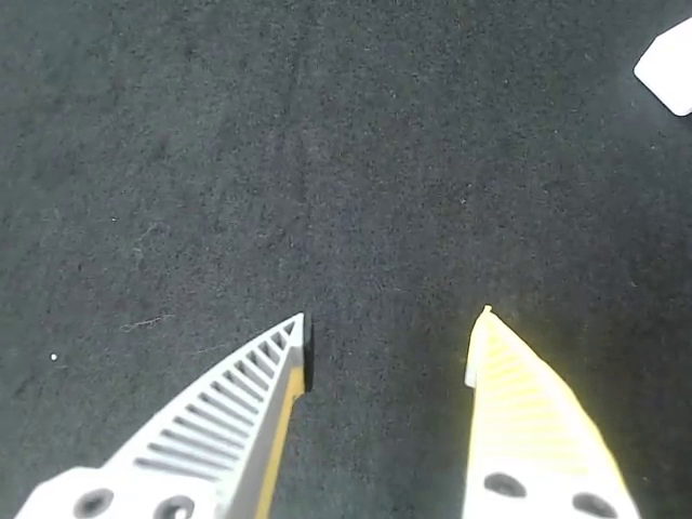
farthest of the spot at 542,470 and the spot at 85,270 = the spot at 85,270
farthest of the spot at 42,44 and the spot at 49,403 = the spot at 42,44
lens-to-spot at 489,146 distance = 202 millimeters
